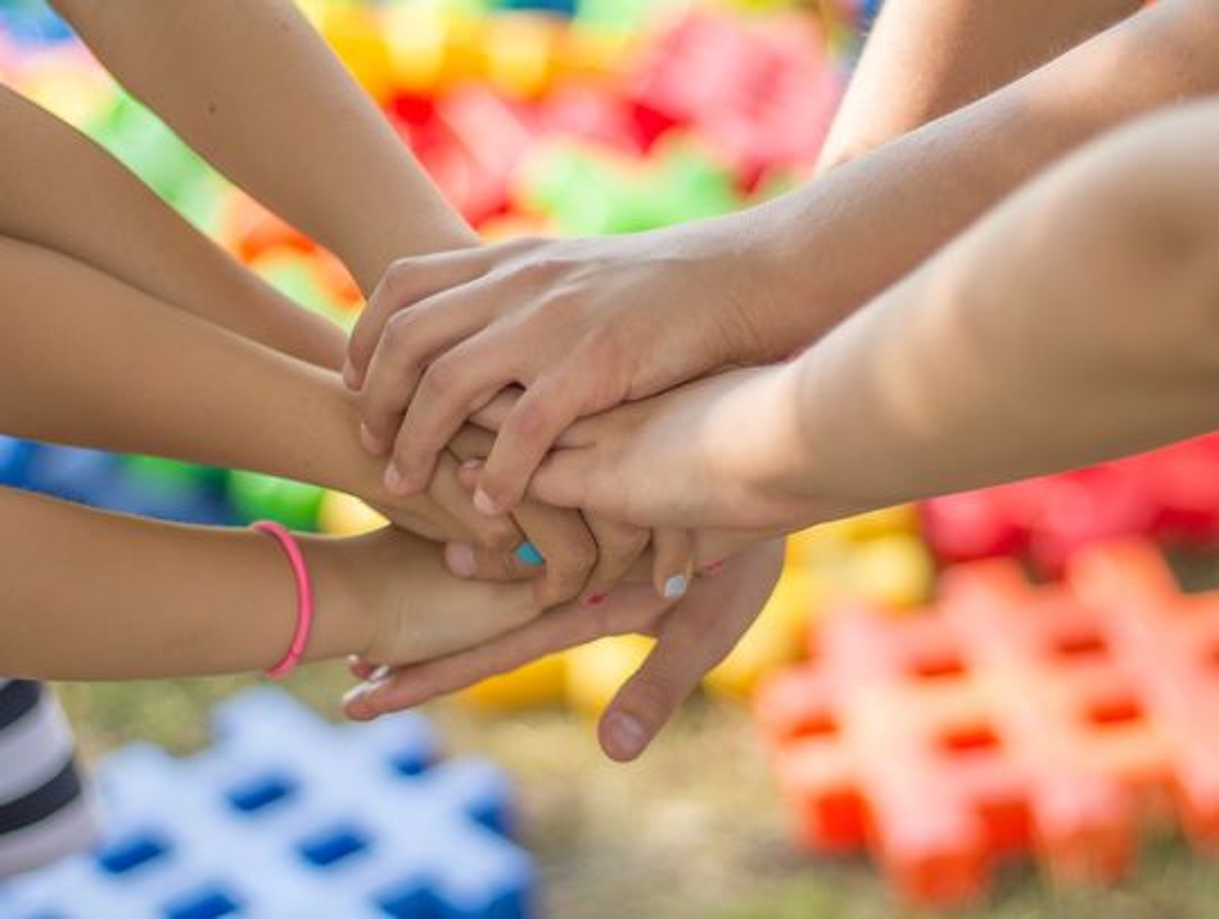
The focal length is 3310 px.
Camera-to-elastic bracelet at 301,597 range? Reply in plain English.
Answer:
Approximately 1101 millimetres.
